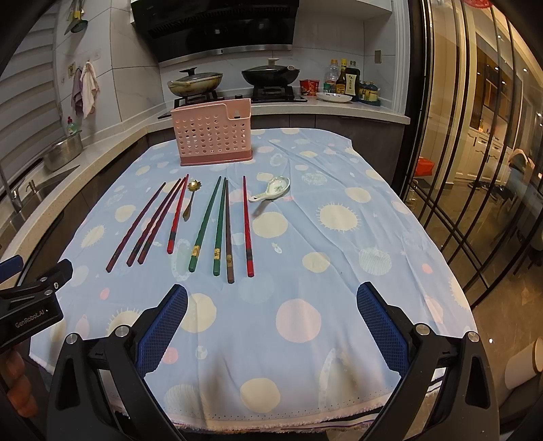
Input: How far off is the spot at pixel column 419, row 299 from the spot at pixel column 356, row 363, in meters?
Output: 0.115 m
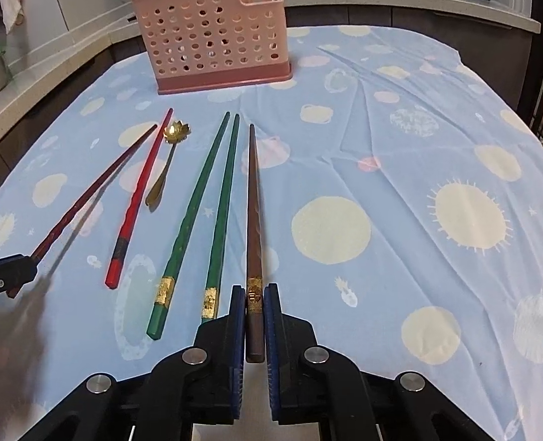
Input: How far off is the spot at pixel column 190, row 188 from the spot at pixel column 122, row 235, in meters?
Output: 0.066 m
